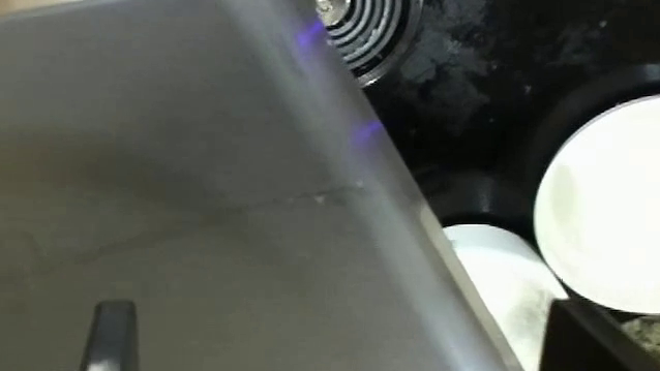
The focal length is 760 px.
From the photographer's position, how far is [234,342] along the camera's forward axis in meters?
0.227

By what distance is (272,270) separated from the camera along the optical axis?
0.224 m

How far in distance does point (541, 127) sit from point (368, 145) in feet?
2.804

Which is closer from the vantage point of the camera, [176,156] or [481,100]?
[176,156]

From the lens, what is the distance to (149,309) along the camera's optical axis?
21.9 centimetres

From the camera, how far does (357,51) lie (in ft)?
3.339

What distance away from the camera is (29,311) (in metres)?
0.211

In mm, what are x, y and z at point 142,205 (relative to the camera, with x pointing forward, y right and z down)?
(211, -53, 5)

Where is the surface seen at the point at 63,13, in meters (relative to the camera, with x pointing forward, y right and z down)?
(0.196, -0.070, -0.045)

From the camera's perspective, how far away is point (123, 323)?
0.452 feet

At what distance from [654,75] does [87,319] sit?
0.923m

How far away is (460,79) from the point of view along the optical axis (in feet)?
3.371

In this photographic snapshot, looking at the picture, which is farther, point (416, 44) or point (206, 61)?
point (416, 44)

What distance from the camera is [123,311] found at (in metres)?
0.143

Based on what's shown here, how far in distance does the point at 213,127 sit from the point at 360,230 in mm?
53

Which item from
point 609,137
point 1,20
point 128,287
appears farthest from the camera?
point 609,137

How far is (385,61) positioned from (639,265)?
433 millimetres

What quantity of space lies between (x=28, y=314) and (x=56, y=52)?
7.7cm

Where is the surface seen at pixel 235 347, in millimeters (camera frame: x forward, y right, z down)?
(227, -29, 50)

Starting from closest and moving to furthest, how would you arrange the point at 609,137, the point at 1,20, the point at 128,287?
the point at 1,20, the point at 128,287, the point at 609,137

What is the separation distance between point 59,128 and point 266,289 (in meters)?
0.076

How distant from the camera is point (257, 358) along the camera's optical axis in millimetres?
230
